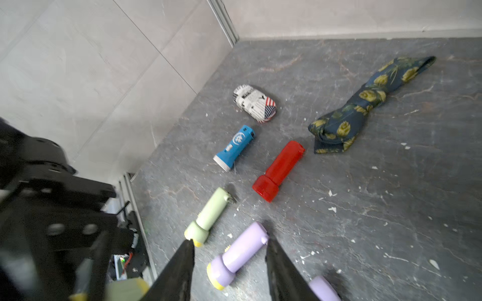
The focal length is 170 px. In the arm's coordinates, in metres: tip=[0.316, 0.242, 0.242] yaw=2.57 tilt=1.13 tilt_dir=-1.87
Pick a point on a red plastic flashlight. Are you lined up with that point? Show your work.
Red plastic flashlight: at (265, 186)
Going straight down, the gripper lands at: (306, 264)
Gap right in the picture: about -0.041 m
Gap up in the picture: about 0.112 m
Picture right, in the arm's axes = (cos(yaw), sin(yaw)) = (cos(2.57), sin(2.57)) = (-0.841, 0.541)
Picture up, in the arm's axes = (-sin(yaw), cos(yaw)) = (-0.541, -0.841)
Move = gap right * picture right + gap up * picture up = -0.041 * (-0.841, 0.541) + 0.112 * (-0.541, -0.841) = (-0.026, -0.116) m
Goal = tip + move = (0.316, 0.242) + (-0.026, -0.116) = (0.290, 0.126) m
Distance to move = sqrt((-0.026)^2 + (-0.116)^2) = 0.119 m
Lined up (within 0.02 m)? 0.119 >= 0.02, so no
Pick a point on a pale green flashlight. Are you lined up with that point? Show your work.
Pale green flashlight: at (196, 232)
Going straight down, the gripper lands at: (306, 264)
Gap right in the picture: about -0.197 m
Gap up in the picture: about 0.052 m
Picture right, in the arm's axes = (cos(yaw), sin(yaw)) = (cos(2.57), sin(2.57)) = (-0.841, 0.541)
Picture up, in the arm's axes = (-sin(yaw), cos(yaw)) = (-0.541, -0.841)
Move = gap right * picture right + gap up * picture up = -0.197 * (-0.841, 0.541) + 0.052 * (-0.541, -0.841) = (0.138, -0.150) m
Goal = tip + move = (0.316, 0.242) + (0.138, -0.150) = (0.454, 0.092) m
Distance to move = sqrt(0.138^2 + (-0.150)^2) = 0.204 m
Lined up (within 0.02 m)? 0.204 >= 0.02, so no
